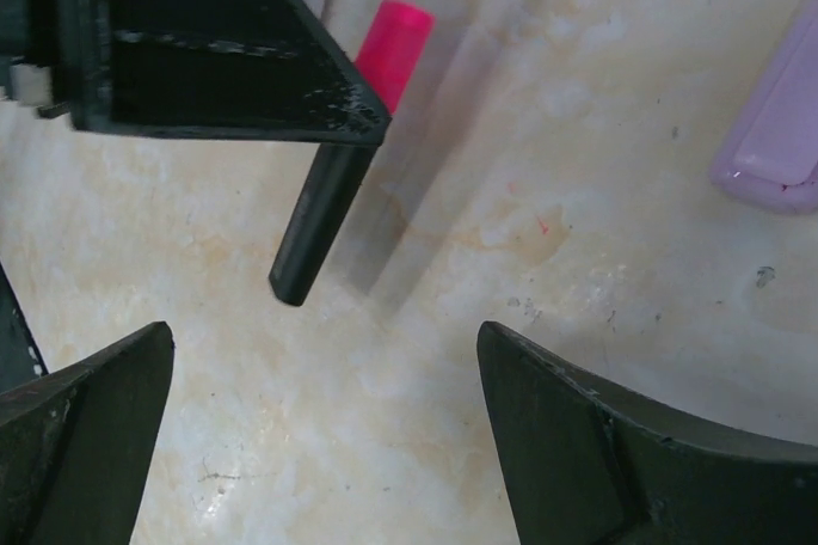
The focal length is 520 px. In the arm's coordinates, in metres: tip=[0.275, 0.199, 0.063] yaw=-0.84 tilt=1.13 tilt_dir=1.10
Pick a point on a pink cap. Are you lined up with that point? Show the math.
Pink cap: at (404, 24)
Going straight down, the gripper lands at: (413, 332)
Gap right in the image ≈ 0.022 m
Gap up in the image ≈ 0.092 m
Image right, in the arm's axes = (cos(yaw), sin(yaw)) = (cos(-0.84), sin(-0.84)) = (0.667, -0.745)
Image up, in the arm's axes = (-sin(yaw), cos(yaw)) = (0.745, 0.667)
Move = gap right · image right + gap up · image up = 0.022 · (0.667, -0.745) + 0.092 · (0.745, 0.667) = (0.083, 0.045) m
Target = tip + move = (0.275, 0.199) + (0.083, 0.045) = (0.358, 0.244) m
Distance to move = √(0.083² + 0.045²) = 0.094 m
Lined up (within 0.02 m)? 0.094 ≥ 0.02, so no
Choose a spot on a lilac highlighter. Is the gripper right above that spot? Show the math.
Lilac highlighter: at (780, 159)
Going straight down, the gripper lands at: (413, 332)
Gap right in the image ≈ 0.106 m
Gap up in the image ≈ 0.039 m
Image right, in the arm's axes = (cos(yaw), sin(yaw)) = (cos(-0.84), sin(-0.84)) = (0.667, -0.745)
Image up, in the arm's axes = (-sin(yaw), cos(yaw)) = (0.745, 0.667)
Move = gap right · image right + gap up · image up = 0.106 · (0.667, -0.745) + 0.039 · (0.745, 0.667) = (0.100, -0.053) m
Target = tip + move = (0.275, 0.199) + (0.100, -0.053) = (0.375, 0.146) m
Distance to move = √(0.100² + (-0.053)²) = 0.113 m
Lined up (within 0.02 m)? 0.113 ≥ 0.02, so no
